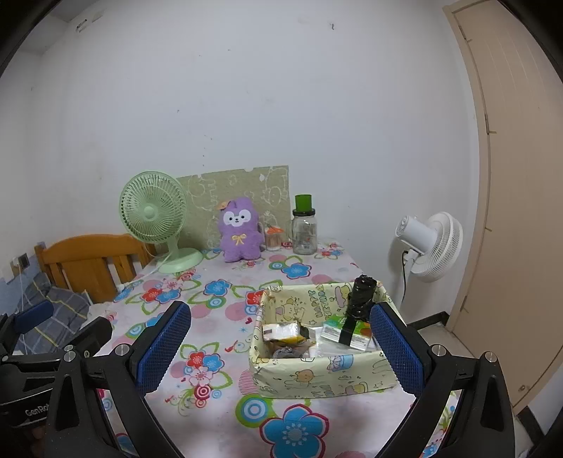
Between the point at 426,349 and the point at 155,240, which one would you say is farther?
the point at 155,240

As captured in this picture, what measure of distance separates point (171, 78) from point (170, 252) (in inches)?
25.88

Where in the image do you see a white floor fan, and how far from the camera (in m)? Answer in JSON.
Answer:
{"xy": [429, 246], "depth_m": 0.670}

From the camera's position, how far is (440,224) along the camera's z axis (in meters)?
0.66

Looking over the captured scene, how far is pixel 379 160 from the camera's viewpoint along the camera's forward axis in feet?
2.45

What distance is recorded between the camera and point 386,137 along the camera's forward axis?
716 millimetres

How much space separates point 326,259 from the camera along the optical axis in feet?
2.14

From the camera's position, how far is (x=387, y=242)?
0.87m

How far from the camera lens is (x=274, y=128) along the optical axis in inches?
27.00

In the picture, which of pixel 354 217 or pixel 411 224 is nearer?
pixel 411 224

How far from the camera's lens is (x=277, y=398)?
24.2cm

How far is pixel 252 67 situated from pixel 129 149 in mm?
560

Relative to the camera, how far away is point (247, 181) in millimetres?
743

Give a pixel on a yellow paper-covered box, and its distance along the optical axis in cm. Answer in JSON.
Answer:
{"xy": [318, 338], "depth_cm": 29.3}

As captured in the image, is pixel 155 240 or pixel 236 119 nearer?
pixel 155 240

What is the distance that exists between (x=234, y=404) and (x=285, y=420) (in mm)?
76

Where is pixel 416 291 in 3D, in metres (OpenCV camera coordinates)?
(0.749, 0.274, 1.001)

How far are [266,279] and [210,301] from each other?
0.521 feet

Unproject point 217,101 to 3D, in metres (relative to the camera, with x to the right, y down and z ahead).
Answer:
(-0.219, -0.492, 0.631)
